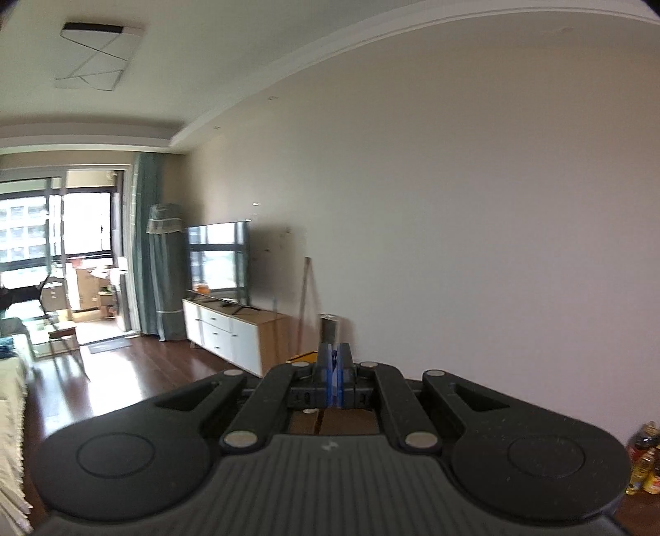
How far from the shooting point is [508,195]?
1377 millimetres

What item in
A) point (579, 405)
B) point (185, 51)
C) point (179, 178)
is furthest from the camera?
point (179, 178)

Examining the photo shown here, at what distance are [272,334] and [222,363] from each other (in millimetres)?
897

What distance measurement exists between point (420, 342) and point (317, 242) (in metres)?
1.020

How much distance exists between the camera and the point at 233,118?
100.45 inches

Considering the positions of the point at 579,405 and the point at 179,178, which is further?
the point at 179,178

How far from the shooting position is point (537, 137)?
47.52 inches

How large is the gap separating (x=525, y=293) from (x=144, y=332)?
13.370 ft

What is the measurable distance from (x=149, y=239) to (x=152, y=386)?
75.29 inches

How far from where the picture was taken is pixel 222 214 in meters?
3.022

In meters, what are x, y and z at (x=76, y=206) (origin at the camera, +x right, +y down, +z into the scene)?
(-4.293, -1.244, 3.742)

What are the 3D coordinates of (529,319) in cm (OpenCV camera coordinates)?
(105.1, 20.6, 138.2)

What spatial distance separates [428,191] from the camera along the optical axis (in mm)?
1667

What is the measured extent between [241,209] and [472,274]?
2133 mm

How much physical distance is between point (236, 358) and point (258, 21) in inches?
103.03

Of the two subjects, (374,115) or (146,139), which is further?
(146,139)

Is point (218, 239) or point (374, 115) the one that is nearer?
point (374, 115)

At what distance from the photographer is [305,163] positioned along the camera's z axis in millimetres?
2227

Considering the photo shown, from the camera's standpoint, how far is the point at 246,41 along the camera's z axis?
1.584m

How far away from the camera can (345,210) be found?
2.053 meters

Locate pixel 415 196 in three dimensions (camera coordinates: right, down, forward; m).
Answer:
(0.497, -0.497, 1.726)

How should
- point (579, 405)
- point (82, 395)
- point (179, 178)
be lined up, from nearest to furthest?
point (579, 405), point (82, 395), point (179, 178)

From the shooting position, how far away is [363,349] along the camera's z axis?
2096 millimetres
